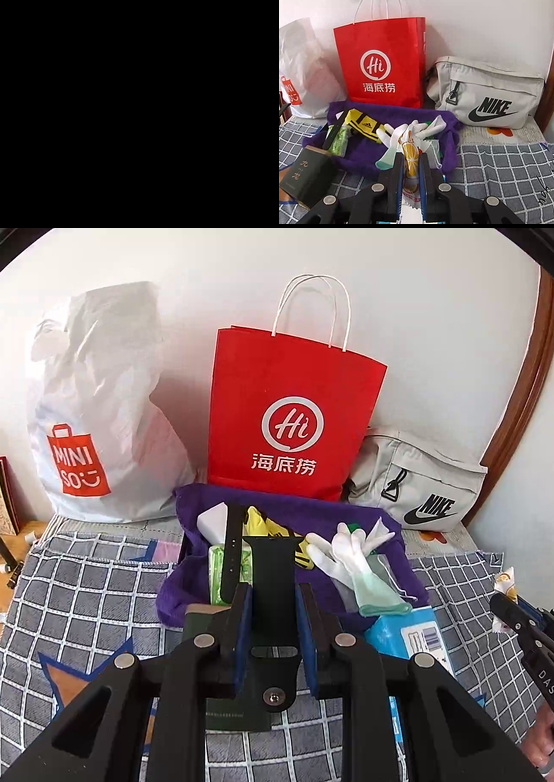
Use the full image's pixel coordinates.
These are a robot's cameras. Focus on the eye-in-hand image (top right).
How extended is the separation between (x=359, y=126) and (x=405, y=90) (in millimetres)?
153

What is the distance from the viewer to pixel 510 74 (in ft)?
1.13

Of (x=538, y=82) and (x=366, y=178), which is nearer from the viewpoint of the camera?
(x=366, y=178)

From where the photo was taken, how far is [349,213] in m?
0.06

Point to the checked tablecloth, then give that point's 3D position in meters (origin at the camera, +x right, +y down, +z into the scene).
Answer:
[509,173], at (0.212, 0.136, 0.287)

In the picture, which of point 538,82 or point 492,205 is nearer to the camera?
point 492,205

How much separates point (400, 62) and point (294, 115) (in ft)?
1.48

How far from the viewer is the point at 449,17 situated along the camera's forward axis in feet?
1.30

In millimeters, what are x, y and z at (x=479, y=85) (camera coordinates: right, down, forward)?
(158, -66, 365)

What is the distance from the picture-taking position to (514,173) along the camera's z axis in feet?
0.94

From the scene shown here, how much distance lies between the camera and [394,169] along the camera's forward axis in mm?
95

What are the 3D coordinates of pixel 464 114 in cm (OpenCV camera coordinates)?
(12.8, 0.7, 40.1)

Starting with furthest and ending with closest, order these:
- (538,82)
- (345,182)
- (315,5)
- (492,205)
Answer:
(315,5) > (538,82) > (345,182) > (492,205)

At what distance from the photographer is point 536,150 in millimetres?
326

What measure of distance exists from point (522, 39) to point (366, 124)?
54.9cm

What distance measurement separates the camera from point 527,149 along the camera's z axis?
0.34 metres

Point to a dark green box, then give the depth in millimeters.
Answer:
[307,173], 219 millimeters

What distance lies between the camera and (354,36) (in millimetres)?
342

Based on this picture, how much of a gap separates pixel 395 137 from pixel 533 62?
1.723ft

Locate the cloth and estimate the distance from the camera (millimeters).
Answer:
[388, 112], 436 millimeters
